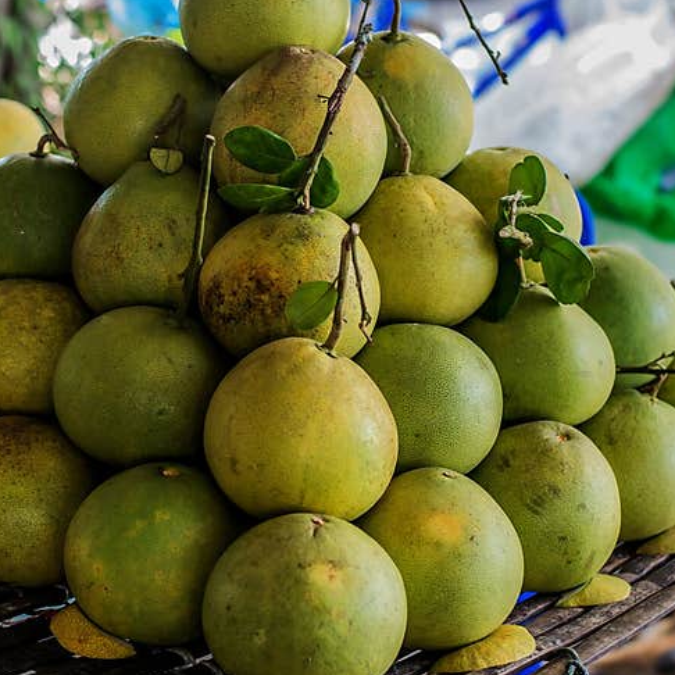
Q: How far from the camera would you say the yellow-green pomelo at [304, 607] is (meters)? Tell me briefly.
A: Depth: 1.41 meters.
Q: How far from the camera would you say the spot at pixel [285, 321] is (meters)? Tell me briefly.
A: Depth: 1.52 meters.
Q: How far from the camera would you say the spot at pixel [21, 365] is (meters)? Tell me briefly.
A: Depth: 1.61 meters.
